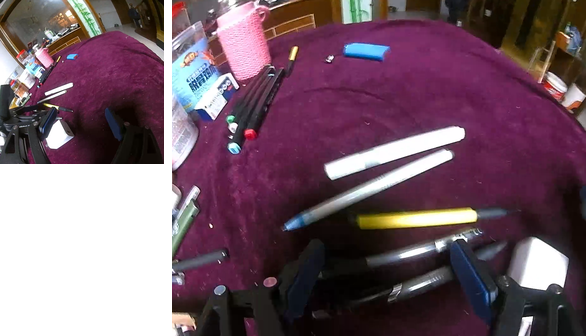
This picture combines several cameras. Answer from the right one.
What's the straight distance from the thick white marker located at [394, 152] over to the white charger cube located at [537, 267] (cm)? 14.1
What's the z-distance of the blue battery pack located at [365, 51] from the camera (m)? 0.263
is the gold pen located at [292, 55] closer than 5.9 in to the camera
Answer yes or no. No
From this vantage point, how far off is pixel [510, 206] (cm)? 13.7
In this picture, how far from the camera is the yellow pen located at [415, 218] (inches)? 5.1
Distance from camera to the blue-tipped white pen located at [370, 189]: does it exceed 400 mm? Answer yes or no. No
